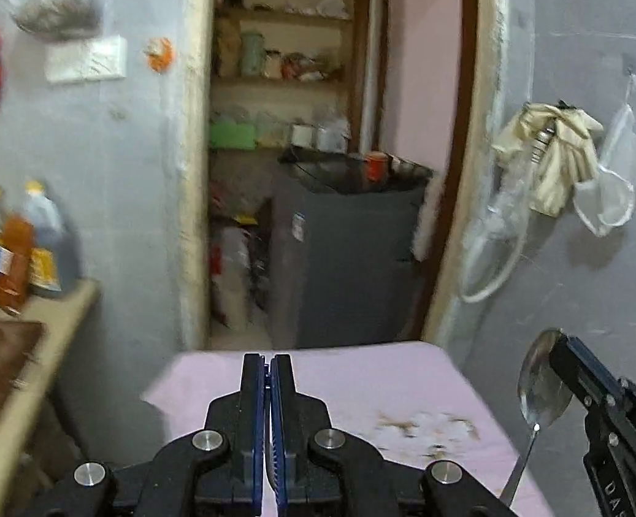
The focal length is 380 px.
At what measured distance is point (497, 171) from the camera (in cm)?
90.5

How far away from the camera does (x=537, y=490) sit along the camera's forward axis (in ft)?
1.343

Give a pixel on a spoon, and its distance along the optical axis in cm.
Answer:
(541, 384), 18.2 cm

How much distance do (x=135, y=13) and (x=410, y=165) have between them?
3.483 ft

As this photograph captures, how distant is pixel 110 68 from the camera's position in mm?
602

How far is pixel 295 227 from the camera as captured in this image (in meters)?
1.384

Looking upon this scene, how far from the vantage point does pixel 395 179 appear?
1.407m

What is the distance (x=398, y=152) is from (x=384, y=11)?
78.7cm

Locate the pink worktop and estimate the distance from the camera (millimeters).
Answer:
(332, 381), 601 millimeters

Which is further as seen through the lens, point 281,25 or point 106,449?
point 281,25

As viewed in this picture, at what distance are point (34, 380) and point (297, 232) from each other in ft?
3.378

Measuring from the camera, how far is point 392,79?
1701mm

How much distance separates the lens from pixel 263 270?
1895 millimetres

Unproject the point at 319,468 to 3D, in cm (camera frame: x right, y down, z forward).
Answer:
(0.2, 4.5, 7.3)

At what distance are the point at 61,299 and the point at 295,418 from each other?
0.804m

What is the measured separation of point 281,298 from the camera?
63.84 inches

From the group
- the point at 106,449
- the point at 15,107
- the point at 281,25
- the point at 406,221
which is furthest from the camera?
the point at 281,25

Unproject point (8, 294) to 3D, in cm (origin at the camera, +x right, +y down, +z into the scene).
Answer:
(-63.0, 7.2, 58.1)

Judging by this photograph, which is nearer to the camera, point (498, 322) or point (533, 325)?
point (533, 325)
